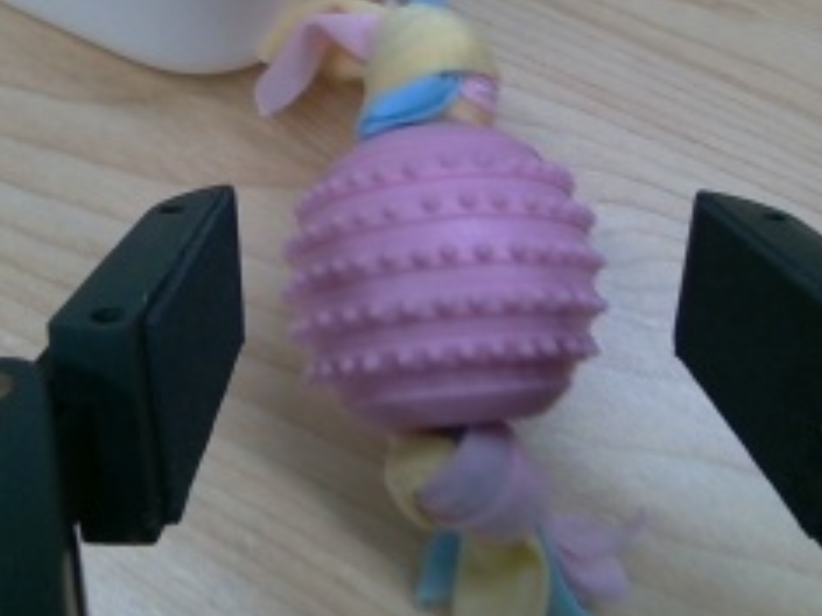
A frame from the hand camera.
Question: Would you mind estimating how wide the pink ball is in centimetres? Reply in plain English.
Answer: 5.0 centimeters, roughly.

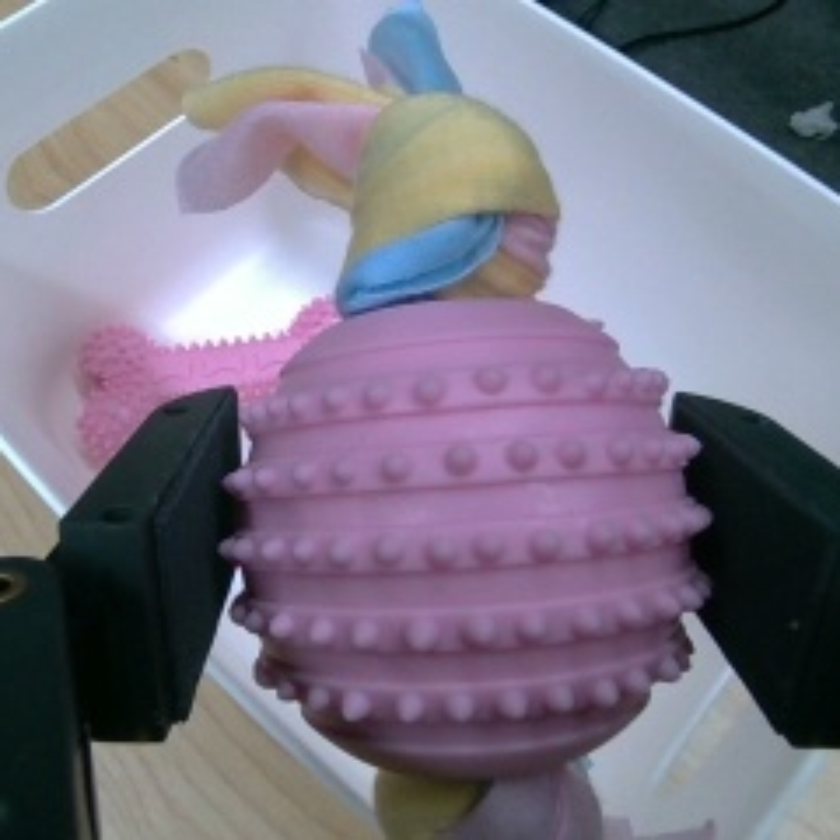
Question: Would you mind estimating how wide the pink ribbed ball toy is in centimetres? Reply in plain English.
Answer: 4.9 centimeters, roughly.

